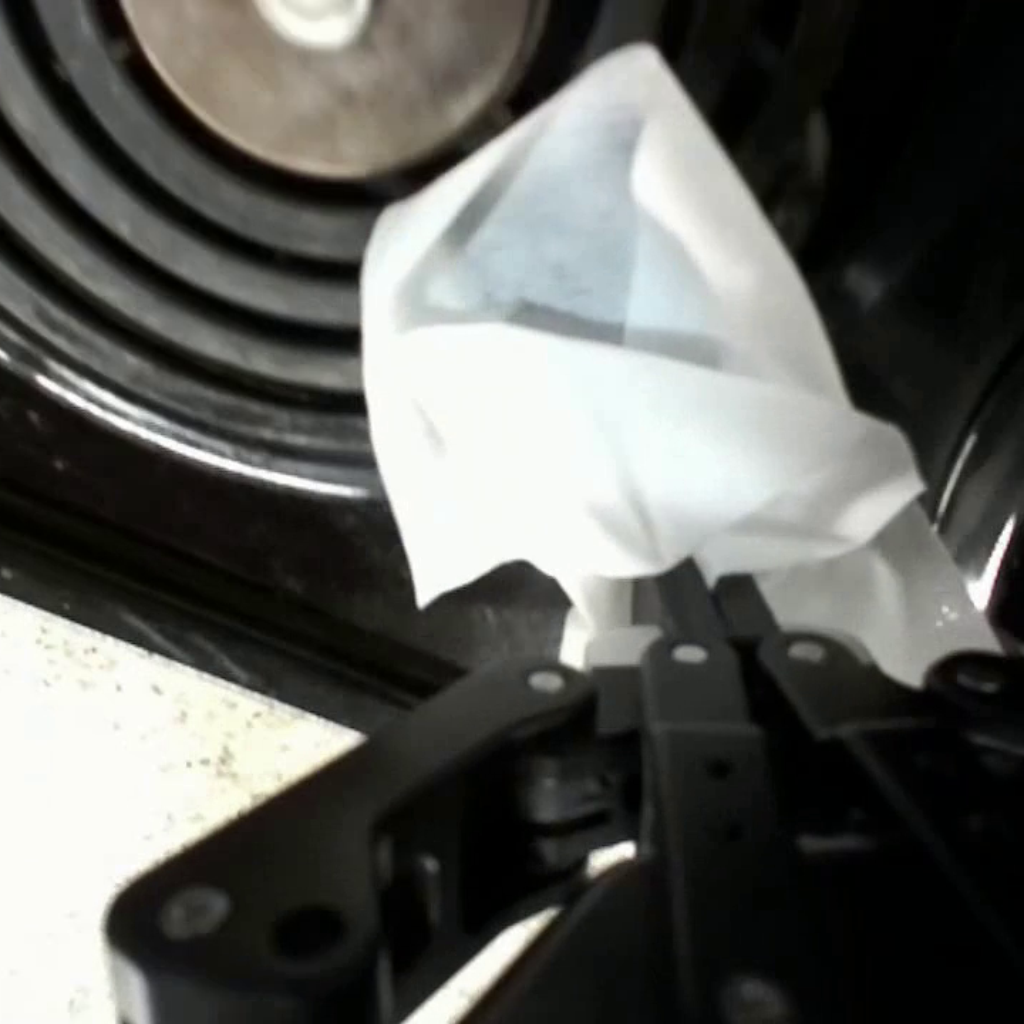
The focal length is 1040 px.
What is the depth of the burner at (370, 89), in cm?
14.2
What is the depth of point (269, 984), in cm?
8.5
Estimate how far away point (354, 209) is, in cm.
15.0
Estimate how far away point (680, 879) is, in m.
0.08
